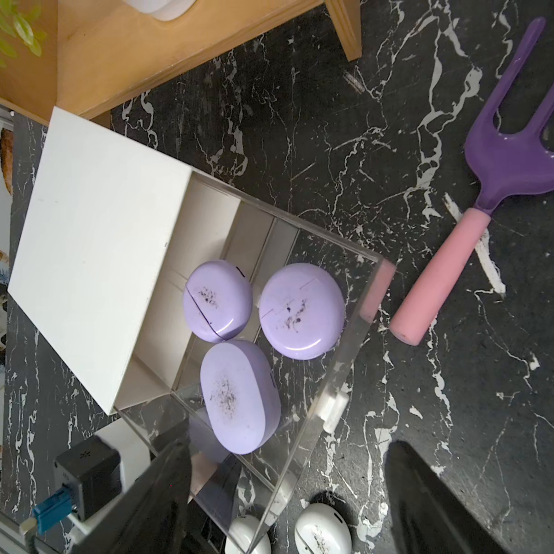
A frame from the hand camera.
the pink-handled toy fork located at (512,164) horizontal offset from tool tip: right 154 mm
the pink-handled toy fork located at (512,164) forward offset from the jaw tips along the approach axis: 165 mm
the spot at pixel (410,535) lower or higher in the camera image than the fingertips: lower
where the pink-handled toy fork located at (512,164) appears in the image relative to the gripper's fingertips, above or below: above
